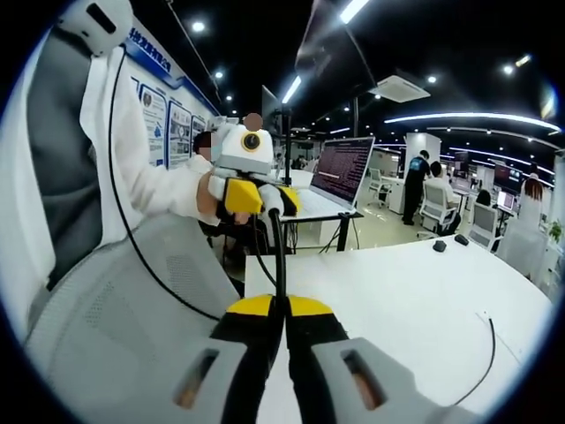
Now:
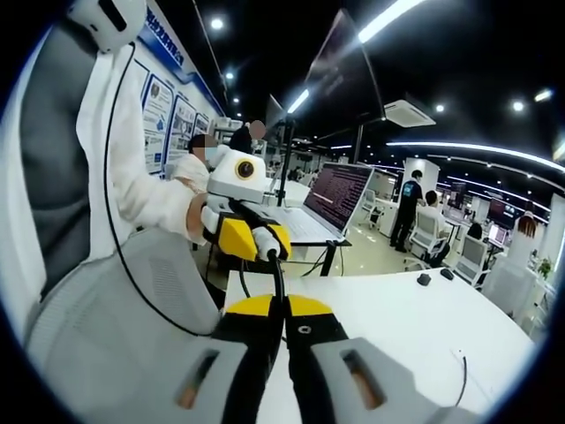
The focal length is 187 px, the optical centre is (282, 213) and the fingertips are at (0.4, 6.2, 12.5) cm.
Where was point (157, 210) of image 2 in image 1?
[166, 196]
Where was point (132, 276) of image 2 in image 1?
[146, 260]
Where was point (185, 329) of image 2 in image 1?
[204, 313]
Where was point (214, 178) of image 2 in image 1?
[220, 153]
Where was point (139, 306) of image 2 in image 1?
[153, 292]
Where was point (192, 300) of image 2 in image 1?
[210, 284]
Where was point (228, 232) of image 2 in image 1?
[234, 190]
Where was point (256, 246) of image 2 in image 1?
[261, 200]
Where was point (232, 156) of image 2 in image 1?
[237, 131]
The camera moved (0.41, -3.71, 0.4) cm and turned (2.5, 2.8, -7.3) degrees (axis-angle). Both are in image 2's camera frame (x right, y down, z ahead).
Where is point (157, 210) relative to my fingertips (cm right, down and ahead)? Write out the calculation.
In image 1: (166, 196)
Lens distortion: too large to triangulate
Estimated depth ≈ 24.8 cm
Right of the camera ≈ -19.7 cm
Down from the camera ≈ -0.5 cm
From the fingertips = (right, down, depth) − fingertips = (-19.7, -0.5, 24.8) − (0.4, 6.2, 12.5) = (-20.1, -6.7, 12.3) cm
Between the fingers? no
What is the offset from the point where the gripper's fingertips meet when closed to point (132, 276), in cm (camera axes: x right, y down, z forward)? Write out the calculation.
In image 1: (146, 260)
Lens distortion: too large to triangulate
Estimated depth ≈ 17.6 cm
Right of the camera ≈ -19.6 cm
Down from the camera ≈ 8.3 cm
From the fingertips = (right, down, depth) − fingertips = (-19.6, 8.3, 17.6) − (0.4, 6.2, 12.5) = (-20.0, 2.1, 5.1) cm
Between the fingers? no
